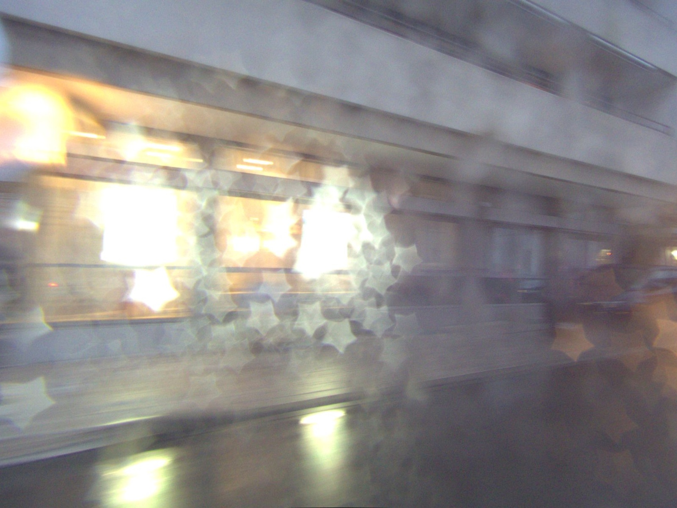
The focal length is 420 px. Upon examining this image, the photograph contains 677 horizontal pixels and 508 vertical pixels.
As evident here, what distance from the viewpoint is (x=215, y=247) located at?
7.33m

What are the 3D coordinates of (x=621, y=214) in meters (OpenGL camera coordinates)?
(9.47, 1.27, -13.88)

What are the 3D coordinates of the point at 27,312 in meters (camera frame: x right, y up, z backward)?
(-4.56, -0.82, -6.13)

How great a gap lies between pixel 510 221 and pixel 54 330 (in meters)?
10.2

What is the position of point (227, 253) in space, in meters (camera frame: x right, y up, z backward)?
(-2.06, 0.01, -7.79)

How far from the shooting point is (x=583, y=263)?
12850 millimetres

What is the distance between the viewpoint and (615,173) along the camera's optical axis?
425 inches

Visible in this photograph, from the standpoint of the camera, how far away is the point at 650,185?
11.6 m

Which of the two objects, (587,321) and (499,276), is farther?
(499,276)

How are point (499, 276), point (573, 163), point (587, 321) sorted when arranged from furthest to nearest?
point (499, 276), point (573, 163), point (587, 321)

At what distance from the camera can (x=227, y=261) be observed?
305 inches

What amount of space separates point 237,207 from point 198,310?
1978 mm

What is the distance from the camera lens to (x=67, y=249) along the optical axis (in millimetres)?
6290

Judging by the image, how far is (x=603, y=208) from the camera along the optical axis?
13552 millimetres

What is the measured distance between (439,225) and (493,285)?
2.31 meters

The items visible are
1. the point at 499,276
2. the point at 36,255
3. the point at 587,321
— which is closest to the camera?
the point at 36,255

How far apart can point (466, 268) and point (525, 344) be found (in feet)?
9.16

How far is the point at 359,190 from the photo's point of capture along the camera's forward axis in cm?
851

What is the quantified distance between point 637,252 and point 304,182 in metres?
13.4

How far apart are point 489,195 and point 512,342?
476 cm

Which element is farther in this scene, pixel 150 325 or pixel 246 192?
pixel 246 192

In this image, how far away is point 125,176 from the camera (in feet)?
21.9

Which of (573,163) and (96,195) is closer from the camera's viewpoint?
(96,195)
